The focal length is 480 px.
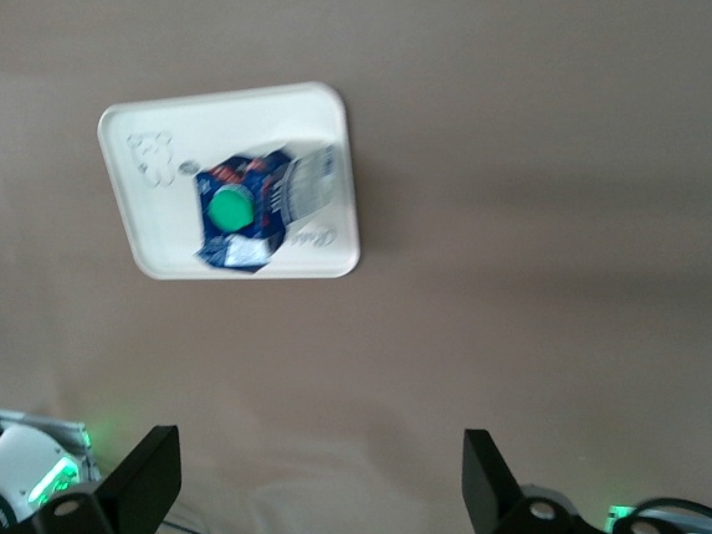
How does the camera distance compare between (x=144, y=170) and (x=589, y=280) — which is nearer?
(x=589, y=280)

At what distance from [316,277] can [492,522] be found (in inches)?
18.96

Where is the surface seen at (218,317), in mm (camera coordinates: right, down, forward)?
(-189, 69, 661)

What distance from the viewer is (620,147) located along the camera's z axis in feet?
1.531

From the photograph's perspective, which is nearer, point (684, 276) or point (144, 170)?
point (684, 276)

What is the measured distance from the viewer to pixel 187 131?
56.4 centimetres

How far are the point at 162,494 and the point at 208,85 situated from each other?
0.496 metres

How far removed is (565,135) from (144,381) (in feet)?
2.208

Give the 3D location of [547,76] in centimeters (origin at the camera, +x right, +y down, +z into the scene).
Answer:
(18.4, -18.3, 45.8)

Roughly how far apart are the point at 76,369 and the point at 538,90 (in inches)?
30.42

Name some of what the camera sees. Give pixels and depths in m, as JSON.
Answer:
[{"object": "tray", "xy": [318, 122], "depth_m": 0.523}, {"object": "milk", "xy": [250, 209], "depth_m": 0.371}]

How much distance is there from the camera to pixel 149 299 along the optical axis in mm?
677

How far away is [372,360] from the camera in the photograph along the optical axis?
0.630m

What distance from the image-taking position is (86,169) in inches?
24.34

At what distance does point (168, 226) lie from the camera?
62.2cm

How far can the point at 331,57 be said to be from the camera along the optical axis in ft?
1.629

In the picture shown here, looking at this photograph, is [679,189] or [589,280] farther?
[589,280]

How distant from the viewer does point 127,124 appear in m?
0.578
